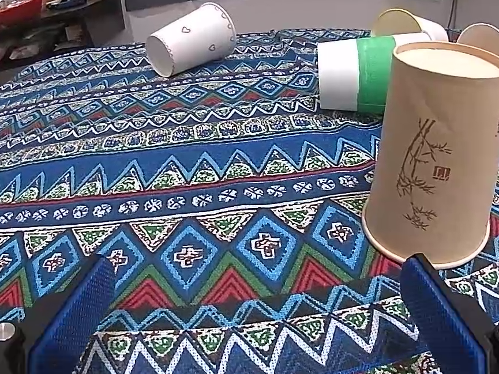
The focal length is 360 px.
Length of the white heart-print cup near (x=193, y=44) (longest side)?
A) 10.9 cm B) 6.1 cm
A)
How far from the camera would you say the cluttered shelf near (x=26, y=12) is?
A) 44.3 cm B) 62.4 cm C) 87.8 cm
C)
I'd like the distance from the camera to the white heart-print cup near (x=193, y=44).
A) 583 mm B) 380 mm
B)
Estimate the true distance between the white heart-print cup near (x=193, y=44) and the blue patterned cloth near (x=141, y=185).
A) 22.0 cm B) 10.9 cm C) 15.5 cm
A)
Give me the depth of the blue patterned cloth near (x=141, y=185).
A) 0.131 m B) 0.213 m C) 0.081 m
B)
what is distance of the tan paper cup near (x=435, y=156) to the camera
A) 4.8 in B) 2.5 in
A)
